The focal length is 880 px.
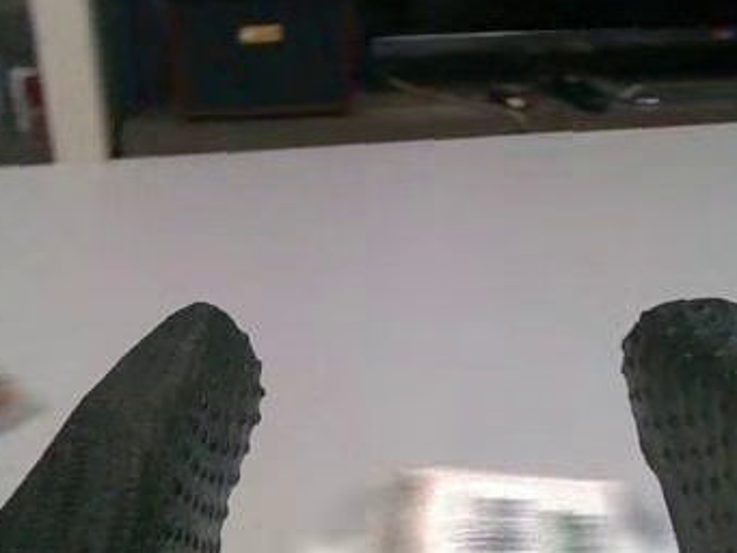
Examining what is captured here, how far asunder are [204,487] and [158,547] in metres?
0.016

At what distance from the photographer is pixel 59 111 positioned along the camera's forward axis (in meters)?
1.051

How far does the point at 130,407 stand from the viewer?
0.246 ft

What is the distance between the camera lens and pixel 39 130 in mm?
1101

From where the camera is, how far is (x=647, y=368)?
100 millimetres

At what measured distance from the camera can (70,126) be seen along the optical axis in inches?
41.70

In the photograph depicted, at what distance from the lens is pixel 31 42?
3.531ft

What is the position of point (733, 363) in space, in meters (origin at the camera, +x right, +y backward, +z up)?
(0.034, -0.080, -0.008)

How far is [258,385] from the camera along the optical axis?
0.117 meters

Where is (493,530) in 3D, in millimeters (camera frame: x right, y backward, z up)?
(34, -235, -68)

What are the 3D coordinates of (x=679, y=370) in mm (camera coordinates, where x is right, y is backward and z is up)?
(32, -91, -10)

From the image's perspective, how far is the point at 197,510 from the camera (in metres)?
0.080

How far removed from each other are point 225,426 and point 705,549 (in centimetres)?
5.0

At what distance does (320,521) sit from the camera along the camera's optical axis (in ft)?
0.898
